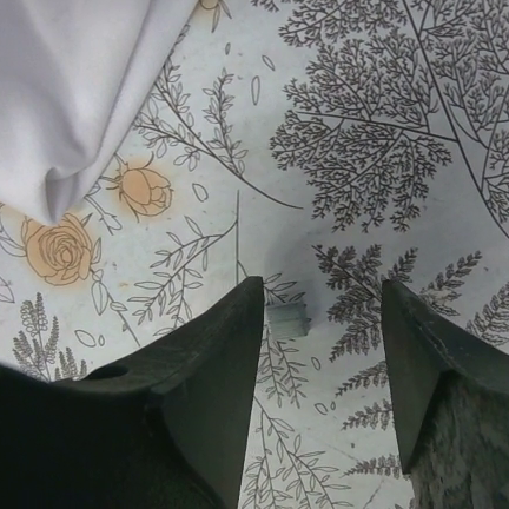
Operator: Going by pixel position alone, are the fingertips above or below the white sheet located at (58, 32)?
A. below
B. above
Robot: A
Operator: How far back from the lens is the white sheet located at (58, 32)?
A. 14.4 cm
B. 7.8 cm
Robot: A
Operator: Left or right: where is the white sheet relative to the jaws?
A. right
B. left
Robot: B
